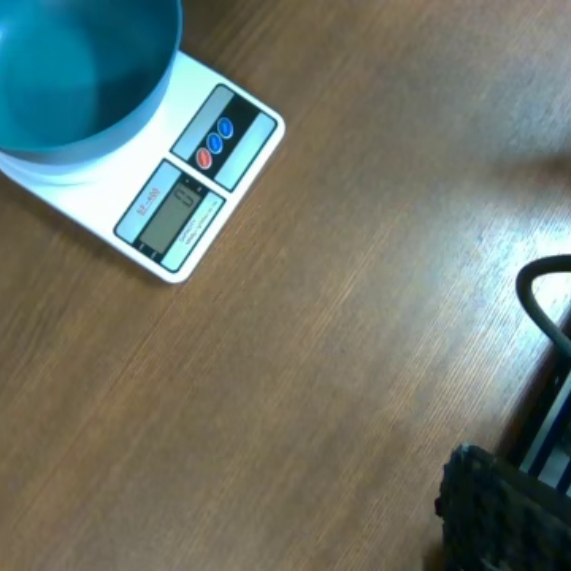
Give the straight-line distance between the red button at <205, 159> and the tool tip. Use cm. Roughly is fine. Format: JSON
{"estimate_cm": 31}

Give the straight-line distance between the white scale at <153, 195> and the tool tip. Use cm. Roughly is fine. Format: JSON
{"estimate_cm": 30}

